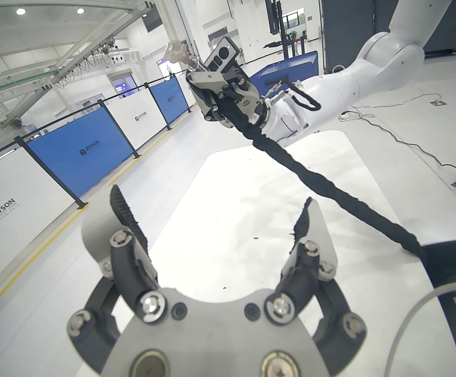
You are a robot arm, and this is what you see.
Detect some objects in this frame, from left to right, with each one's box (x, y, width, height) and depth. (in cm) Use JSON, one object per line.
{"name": "blue partition panel", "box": [29, 108, 104, 88], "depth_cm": 250.5}
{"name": "white partition panel", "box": [107, 89, 59, 60], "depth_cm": 364.5}
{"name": "blue partition panel", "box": [150, 77, 38, 47], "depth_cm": 439.0}
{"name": "blue box", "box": [250, 51, 68, 46], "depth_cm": 94.0}
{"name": "black monitor", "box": [265, 0, 14, 35], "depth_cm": 163.0}

